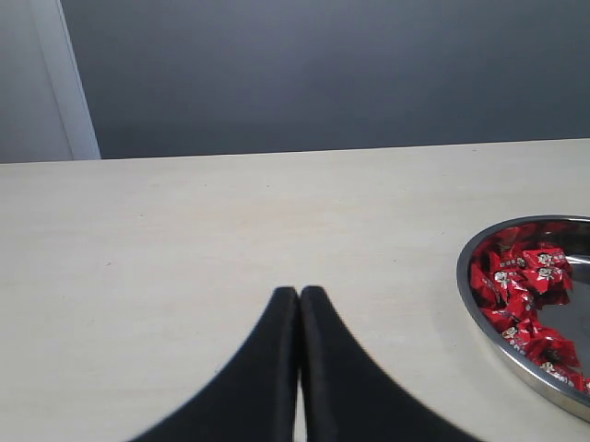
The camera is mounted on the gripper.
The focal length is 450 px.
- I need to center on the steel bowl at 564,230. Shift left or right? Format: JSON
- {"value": "right"}
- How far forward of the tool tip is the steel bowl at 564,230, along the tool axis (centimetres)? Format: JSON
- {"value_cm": 31.5}
